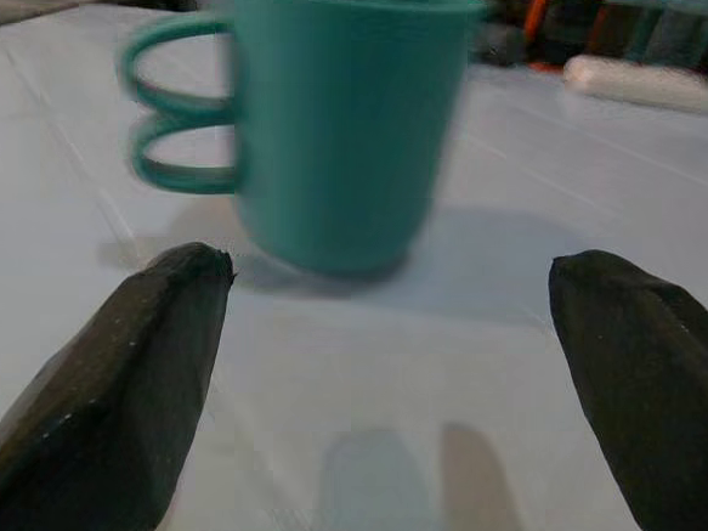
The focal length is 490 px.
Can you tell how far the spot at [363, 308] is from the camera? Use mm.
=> around 169mm
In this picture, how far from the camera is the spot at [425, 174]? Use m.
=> around 0.161m
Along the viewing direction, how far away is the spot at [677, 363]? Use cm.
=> around 6.4cm
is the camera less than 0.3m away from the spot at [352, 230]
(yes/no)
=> yes
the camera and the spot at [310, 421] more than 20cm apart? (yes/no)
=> no
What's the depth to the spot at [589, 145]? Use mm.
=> around 335mm
